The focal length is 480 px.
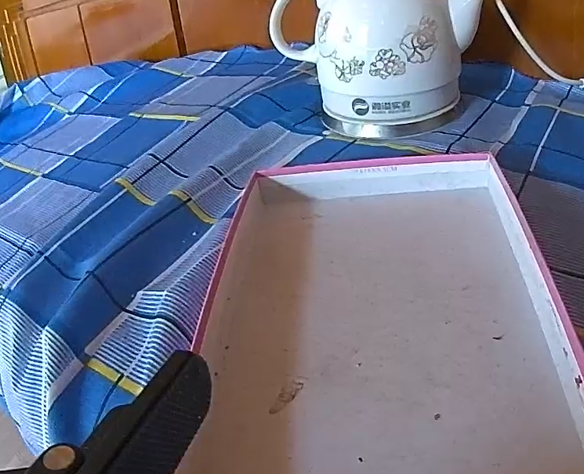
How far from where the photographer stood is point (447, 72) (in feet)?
1.385

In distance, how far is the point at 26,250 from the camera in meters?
0.403

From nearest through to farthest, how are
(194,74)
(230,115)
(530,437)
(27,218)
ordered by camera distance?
(530,437) < (27,218) < (230,115) < (194,74)

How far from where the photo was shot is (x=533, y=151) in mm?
377

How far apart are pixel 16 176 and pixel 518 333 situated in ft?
1.978

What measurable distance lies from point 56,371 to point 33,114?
0.628 m

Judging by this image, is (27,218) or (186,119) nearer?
(27,218)

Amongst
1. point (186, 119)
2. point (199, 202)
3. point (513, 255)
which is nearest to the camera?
point (513, 255)

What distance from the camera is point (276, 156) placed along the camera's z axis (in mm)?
446

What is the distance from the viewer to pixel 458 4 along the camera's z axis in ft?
1.310

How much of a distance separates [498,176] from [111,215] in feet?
1.049

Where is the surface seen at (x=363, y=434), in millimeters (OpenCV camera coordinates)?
(30, 92, 210)

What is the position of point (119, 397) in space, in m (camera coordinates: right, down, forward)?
(-0.104, 0.091, 0.258)

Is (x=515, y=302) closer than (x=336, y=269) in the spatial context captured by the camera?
Yes

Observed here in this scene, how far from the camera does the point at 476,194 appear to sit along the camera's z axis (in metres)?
0.337

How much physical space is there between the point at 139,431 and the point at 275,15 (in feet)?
1.526

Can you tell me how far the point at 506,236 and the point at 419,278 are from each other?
70 millimetres

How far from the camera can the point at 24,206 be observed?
485 millimetres

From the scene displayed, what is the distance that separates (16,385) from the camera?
0.294 metres

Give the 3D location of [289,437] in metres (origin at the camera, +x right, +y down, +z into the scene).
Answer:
(-0.005, 0.095, 0.217)

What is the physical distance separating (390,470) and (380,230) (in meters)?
0.175

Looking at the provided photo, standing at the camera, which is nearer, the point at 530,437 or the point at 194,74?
the point at 530,437

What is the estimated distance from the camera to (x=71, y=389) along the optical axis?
0.873ft
